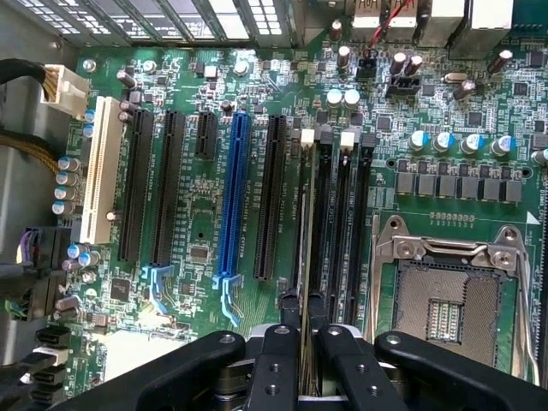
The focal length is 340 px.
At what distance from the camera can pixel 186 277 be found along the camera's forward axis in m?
0.195

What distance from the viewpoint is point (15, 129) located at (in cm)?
18.6

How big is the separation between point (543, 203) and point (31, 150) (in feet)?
0.904

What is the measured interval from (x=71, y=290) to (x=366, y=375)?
0.193 metres

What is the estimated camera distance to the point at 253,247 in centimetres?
19.0

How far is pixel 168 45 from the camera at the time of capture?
0.673 feet

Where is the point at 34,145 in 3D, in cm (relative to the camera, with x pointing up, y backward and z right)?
(3.7, -19.1, -13.7)

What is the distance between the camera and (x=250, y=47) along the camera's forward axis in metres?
0.198

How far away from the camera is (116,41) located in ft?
0.671

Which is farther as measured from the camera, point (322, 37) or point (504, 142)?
point (322, 37)

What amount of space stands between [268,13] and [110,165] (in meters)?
0.122

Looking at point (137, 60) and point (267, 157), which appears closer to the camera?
point (267, 157)

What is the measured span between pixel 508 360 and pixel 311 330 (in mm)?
115

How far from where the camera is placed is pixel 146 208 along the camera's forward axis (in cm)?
20.0

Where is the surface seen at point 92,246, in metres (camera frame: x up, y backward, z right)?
(-0.023, -0.205, -0.110)

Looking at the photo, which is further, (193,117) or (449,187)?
(193,117)

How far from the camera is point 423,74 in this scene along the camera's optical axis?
7.08 inches

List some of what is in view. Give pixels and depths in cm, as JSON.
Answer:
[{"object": "ram", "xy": [305, 225], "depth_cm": 18.4}, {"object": "open processor socket", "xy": [441, 304], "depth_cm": 17.1}]
